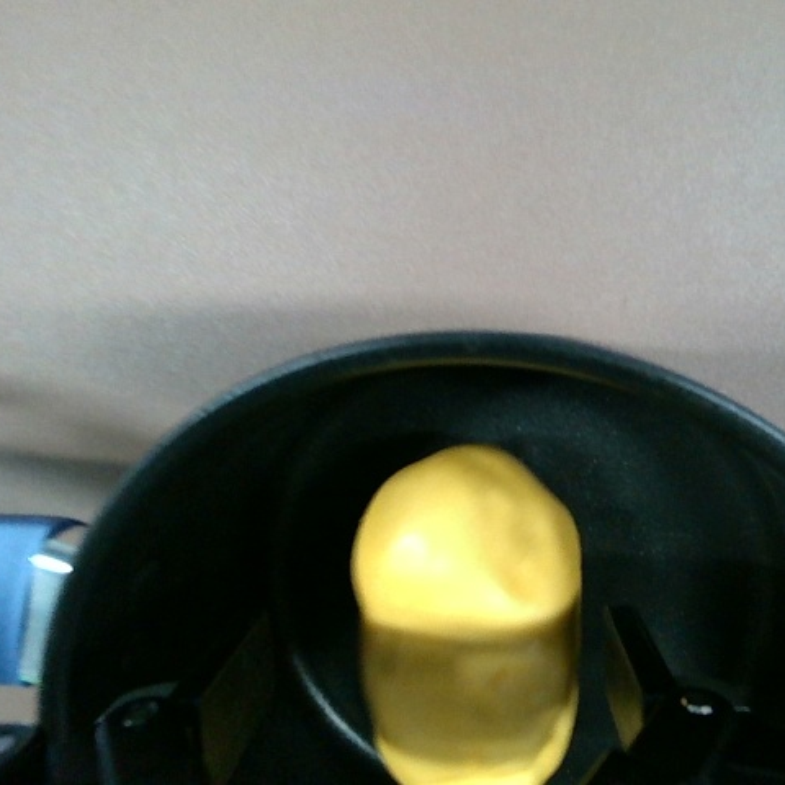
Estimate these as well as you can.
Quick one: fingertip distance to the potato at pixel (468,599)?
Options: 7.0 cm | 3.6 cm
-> 3.6 cm
